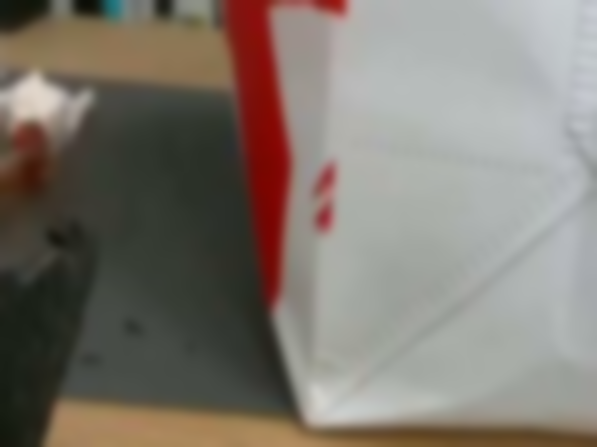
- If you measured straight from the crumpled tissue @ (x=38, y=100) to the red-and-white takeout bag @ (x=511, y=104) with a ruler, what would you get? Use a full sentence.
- The estimated distance from the red-and-white takeout bag @ (x=511, y=104) to the crumpled tissue @ (x=38, y=100) is 37.1cm.
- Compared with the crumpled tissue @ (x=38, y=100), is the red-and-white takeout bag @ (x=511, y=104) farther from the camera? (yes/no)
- No
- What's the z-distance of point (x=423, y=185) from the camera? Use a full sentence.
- Along the camera's viewing axis, point (x=423, y=185) is 24.2cm out.
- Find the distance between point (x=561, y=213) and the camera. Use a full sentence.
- The camera's distance to point (x=561, y=213) comes out to 24.0cm.
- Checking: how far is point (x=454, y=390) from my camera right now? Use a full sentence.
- The photo places point (x=454, y=390) at a depth of 26.6cm.
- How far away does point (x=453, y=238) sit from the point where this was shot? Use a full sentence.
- The range from the camera to point (x=453, y=238) is 24.6cm.
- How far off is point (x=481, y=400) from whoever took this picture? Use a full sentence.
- Point (x=481, y=400) sits 26.7cm from the camera.
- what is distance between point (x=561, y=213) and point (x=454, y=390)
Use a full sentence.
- Point (x=561, y=213) and point (x=454, y=390) sit about 7.2cm from each other.
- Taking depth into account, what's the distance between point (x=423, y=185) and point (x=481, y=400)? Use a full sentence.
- The actual distance between point (x=423, y=185) and point (x=481, y=400) is close to 7.9cm.
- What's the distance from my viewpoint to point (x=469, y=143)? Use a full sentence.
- Point (x=469, y=143) lies at roughly 23.6cm from the camera.
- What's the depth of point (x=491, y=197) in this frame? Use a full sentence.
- The distance from the camera to point (x=491, y=197) is 24.0cm.
